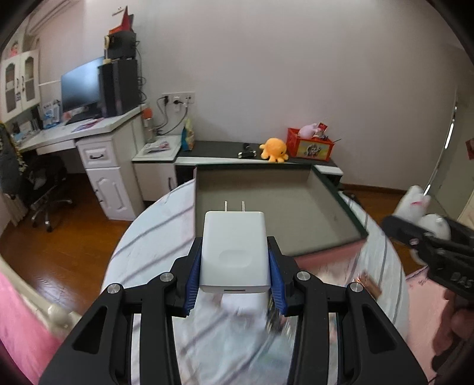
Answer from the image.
the white charger width - 1.5 inches.
foreground pick, the round table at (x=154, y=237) vs the white charger - The white charger.
Euclidean distance the round table to the pink box at (x=272, y=213) - 8.9 inches.
